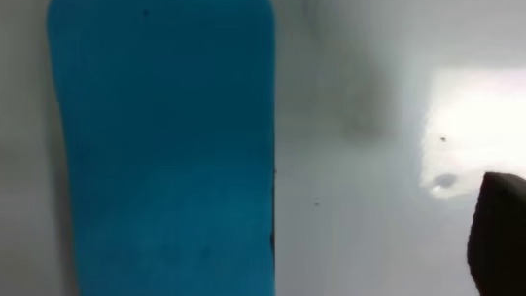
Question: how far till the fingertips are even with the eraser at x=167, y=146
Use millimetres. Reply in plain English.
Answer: The forward distance from the fingertips along the approach axis to the eraser at x=167, y=146 is 25 mm.

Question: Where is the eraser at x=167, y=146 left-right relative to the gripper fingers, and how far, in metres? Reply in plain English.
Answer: With respect to the gripper tips, the lateral displacement of the eraser at x=167, y=146 is 0.015 m left.

